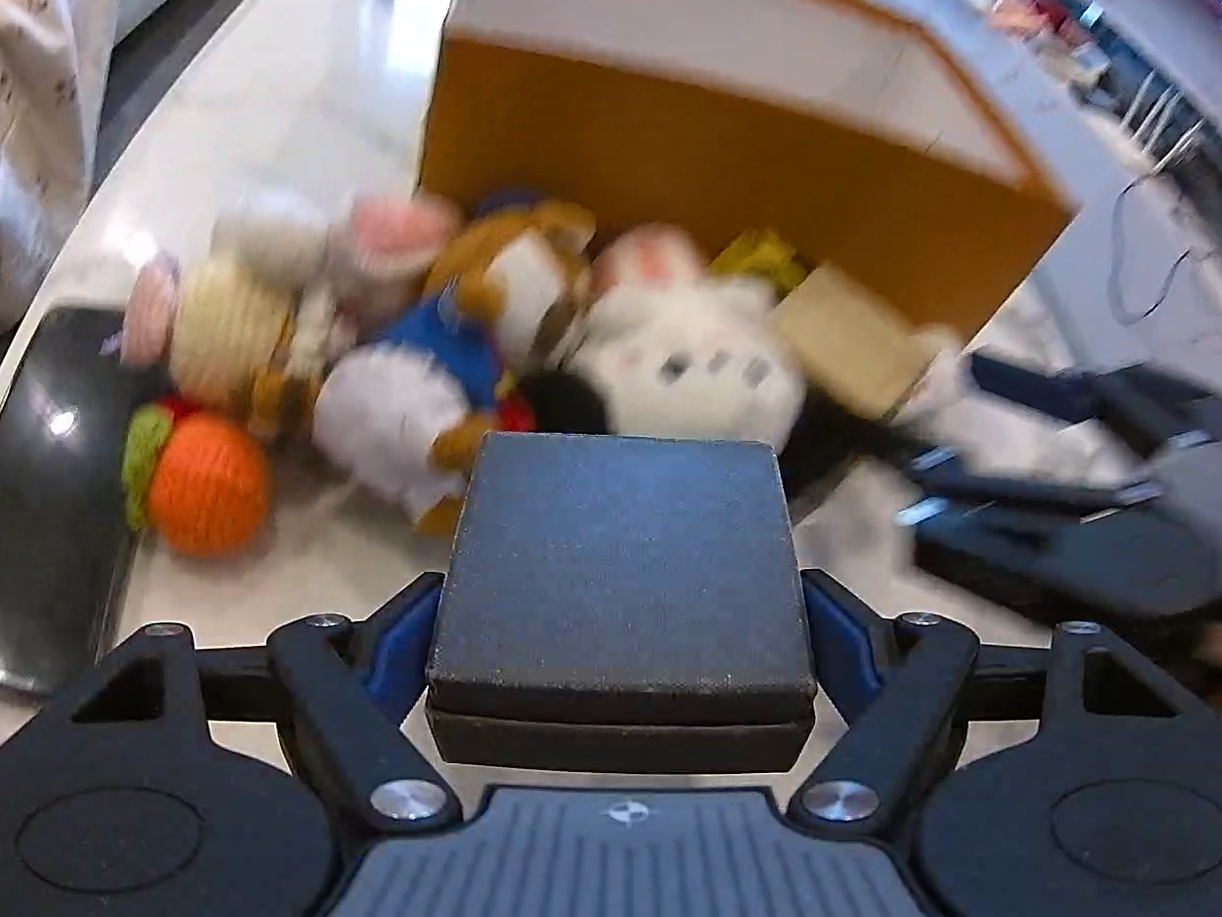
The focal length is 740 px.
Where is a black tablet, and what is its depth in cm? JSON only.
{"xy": [33, 481], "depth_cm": 19.8}
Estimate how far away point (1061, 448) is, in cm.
38.9
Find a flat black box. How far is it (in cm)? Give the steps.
Location: (623, 570)
Opposite edges: (440, 598), (806, 611)
Size in pixels = √((806 - 440)² + (611 - 598)²) = 366 px
True size ≈ 5.6 cm
Distance = focal length × true size / size in pixels = 740 × 5.6 / 366 = 11.3 cm
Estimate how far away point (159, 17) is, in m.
1.062
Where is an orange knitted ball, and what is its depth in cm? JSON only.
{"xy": [208, 481], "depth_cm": 19.0}
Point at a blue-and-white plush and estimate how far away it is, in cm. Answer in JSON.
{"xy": [417, 385], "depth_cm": 19.7}
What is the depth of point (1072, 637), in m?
0.083
